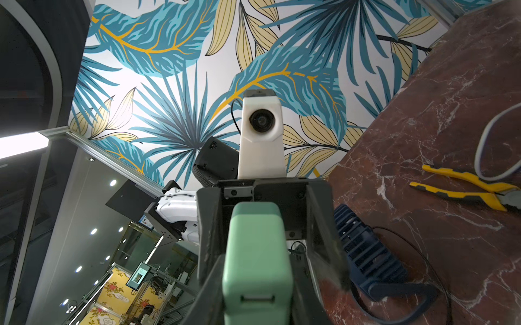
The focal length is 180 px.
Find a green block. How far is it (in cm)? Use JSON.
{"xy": [257, 276], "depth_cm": 6.3}
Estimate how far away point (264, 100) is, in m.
0.147
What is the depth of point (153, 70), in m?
0.637
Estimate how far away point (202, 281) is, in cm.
9.5
